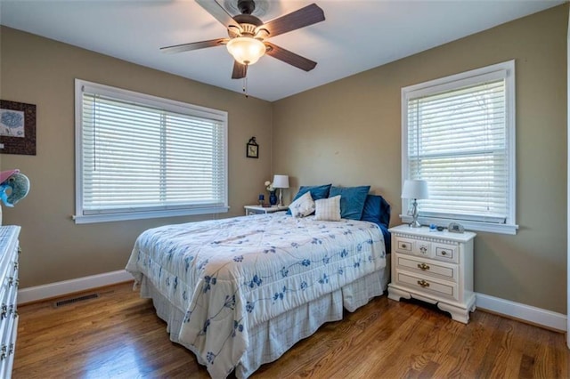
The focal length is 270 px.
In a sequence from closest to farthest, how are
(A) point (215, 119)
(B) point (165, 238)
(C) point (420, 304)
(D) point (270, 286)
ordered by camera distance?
(D) point (270, 286) → (B) point (165, 238) → (C) point (420, 304) → (A) point (215, 119)

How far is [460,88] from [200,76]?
9.90 ft

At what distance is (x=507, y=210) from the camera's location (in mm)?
2396

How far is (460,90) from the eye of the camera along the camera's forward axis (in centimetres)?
266

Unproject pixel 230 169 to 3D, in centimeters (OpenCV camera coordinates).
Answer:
(-84, -31, 418)

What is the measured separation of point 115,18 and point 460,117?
10.8 feet

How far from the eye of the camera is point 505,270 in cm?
242

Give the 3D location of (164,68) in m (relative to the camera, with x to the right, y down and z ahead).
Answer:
(-1.49, -1.49, 3.37)

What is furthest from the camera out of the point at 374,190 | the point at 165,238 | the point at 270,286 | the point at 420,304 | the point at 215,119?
the point at 215,119

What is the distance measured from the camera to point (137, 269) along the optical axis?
8.07 feet

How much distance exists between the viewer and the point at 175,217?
3.63 m

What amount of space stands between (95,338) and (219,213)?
2.22m

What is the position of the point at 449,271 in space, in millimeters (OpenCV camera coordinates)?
(1416, 710, 2352)

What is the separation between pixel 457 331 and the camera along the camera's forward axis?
7.05ft

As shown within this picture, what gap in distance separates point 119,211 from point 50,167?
0.77m

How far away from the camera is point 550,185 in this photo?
2197 millimetres

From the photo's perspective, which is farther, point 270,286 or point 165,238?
point 165,238

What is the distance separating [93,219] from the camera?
2980mm

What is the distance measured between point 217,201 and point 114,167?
1407mm

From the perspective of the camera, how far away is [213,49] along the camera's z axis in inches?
112

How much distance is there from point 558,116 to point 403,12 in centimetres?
149

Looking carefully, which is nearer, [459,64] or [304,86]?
[459,64]

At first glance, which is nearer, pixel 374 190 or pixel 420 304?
pixel 420 304
